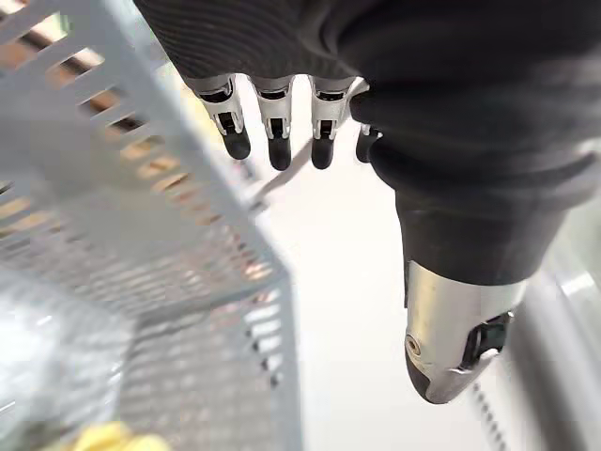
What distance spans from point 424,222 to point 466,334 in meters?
0.044

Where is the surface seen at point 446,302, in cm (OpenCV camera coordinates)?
(4.3, 2.1, 8.9)

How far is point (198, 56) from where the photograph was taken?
0.275 ft

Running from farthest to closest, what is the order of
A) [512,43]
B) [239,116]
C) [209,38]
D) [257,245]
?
[257,245]
[239,116]
[209,38]
[512,43]

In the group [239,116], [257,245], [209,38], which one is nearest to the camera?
[209,38]

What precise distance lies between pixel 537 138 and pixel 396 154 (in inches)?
1.04

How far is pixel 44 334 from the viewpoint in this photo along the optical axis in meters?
0.288

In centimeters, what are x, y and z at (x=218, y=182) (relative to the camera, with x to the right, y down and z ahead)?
(-7.0, -4.0, 22.1)

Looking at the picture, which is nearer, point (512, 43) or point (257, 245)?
point (512, 43)

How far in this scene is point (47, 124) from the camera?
0.551ft

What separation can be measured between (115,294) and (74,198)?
0.502 ft

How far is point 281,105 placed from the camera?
153 millimetres

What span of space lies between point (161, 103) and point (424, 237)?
0.166 m

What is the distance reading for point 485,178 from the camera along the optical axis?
0.058 metres

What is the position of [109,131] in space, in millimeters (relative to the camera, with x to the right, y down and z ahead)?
(-124, -64, 177)

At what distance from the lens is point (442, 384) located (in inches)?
4.35

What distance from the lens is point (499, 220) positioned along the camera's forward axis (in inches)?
2.55

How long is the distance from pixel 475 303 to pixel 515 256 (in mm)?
19

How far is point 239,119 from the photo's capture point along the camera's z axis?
152 millimetres

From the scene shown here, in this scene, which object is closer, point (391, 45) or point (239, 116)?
point (391, 45)

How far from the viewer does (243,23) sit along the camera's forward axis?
6.8cm

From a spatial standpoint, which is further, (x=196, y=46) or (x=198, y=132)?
(x=198, y=132)
